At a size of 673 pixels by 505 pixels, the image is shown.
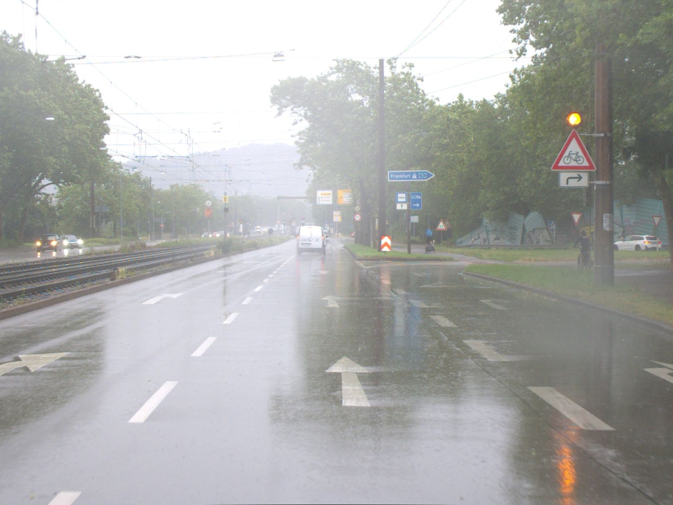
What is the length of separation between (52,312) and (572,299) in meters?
12.8

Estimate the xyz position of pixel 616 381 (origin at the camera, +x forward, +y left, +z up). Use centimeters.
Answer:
(3635, -705, -321)

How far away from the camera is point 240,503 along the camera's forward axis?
27.2ft

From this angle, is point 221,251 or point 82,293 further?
point 221,251

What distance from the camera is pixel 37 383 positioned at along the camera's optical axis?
1453 centimetres

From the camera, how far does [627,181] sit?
36.3m

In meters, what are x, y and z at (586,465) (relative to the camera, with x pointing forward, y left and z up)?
(36.48, -6.31, -5.34)

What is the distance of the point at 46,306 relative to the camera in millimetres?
25775

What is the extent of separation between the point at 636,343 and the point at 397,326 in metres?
41.7

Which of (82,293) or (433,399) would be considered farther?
(433,399)

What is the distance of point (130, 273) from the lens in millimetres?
38165

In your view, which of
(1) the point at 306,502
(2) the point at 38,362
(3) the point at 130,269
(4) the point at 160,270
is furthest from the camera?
(4) the point at 160,270

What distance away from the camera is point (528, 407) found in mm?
36736

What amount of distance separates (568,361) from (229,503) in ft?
95.6

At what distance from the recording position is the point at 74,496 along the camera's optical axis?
830cm

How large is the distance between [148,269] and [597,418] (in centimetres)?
1372

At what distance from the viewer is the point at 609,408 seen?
119ft

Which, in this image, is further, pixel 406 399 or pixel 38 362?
pixel 406 399

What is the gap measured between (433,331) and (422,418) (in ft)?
15.3

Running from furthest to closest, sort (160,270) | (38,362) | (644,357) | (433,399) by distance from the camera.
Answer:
(433,399), (160,270), (644,357), (38,362)

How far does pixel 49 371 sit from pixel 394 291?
58749mm

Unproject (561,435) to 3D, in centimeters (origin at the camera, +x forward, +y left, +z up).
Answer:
(3656, -569, -461)

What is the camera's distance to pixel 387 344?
7757 centimetres
